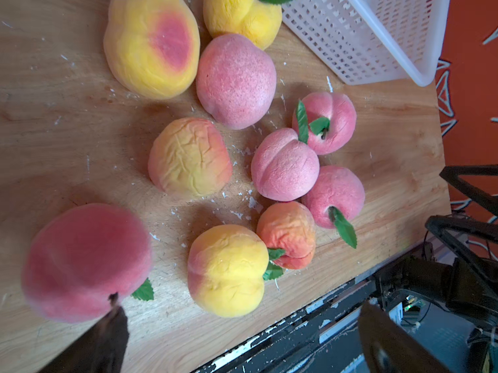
- Suppose someone stood far beyond both objects, looking straight back toward the camera. Which would be farther from them, the leaf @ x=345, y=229 or the yellow peach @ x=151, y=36?
= the yellow peach
- If objects are stored in an array ordered by image column, with index 0 at the left, which gets index 0: the yellow peach or the leaf?
= the yellow peach
- In a left-right flipped copy of this picture, which side would the yellow peach be on relative to the leaf, right or left?
= right
- Which would a lidar pulse from the camera bounce back from later: the yellow peach or the leaf?
= the leaf
- Where would you grab the basket @ x=378, y=40, its right or left side, to pull it out toward the nearest side edge of the image?
= right
- The basket @ x=378, y=40 would fall on which page of a book spread, left or right, if the image is printed as-is?
= right
